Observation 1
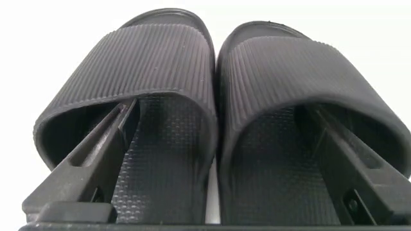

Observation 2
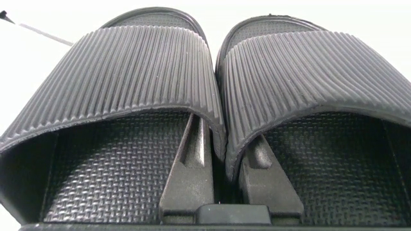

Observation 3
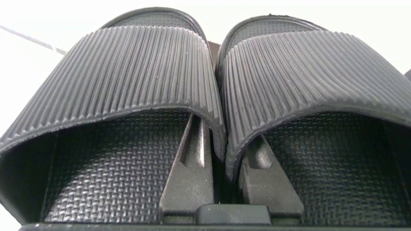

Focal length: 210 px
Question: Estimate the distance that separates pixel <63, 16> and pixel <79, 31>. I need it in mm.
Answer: 56

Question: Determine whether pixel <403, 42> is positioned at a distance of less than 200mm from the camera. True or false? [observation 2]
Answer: False.

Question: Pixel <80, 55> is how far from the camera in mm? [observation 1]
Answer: 221

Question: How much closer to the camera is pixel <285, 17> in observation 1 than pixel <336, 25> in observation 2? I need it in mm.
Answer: 141

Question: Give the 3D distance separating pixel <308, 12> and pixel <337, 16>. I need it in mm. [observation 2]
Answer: 46

